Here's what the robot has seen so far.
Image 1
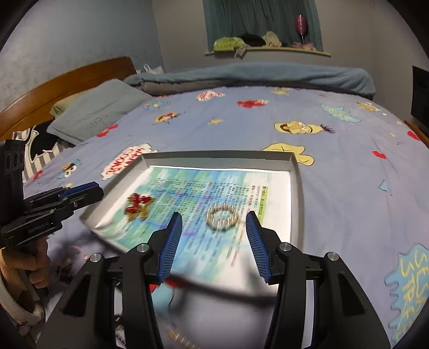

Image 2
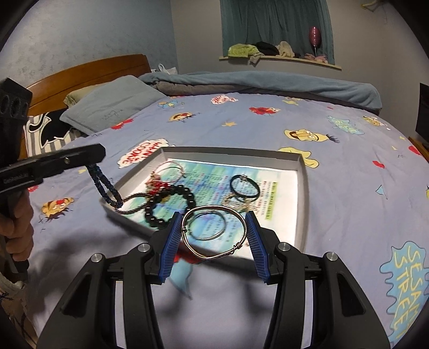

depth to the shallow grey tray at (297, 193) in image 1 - 0.170 meters
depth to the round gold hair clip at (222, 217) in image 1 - 0.201 meters
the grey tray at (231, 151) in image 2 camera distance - 0.299 meters
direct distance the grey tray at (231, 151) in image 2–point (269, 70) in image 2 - 2.063 meters
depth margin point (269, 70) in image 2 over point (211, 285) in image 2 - 1.580 meters
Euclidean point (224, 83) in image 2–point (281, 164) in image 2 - 0.923 meters
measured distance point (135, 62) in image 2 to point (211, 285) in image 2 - 1.918 meters
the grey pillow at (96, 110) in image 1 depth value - 0.738 meters
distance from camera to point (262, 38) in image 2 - 1.829 meters
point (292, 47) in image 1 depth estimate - 1.553 meters
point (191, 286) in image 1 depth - 0.136 meters
